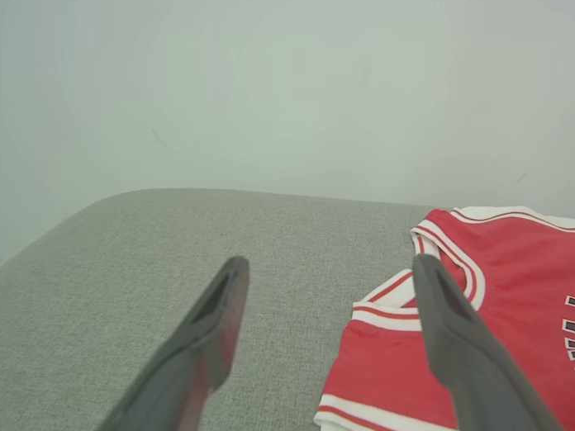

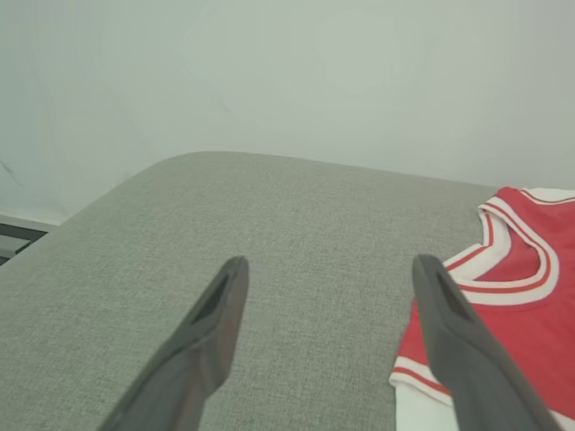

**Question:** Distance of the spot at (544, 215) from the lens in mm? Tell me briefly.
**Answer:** Looks like 341 mm.

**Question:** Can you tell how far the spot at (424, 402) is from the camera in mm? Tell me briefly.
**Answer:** Maybe 196 mm.

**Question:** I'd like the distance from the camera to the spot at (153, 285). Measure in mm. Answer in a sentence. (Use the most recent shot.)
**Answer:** That's 284 mm.

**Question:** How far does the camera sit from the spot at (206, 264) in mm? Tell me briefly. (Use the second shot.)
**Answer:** 301 mm from the camera.

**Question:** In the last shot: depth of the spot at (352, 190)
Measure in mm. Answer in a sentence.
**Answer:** The camera is 414 mm from the spot at (352, 190).

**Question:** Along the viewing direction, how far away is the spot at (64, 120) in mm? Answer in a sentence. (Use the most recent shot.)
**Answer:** The depth is 762 mm.

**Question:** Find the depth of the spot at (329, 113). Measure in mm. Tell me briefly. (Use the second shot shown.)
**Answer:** 639 mm or so.

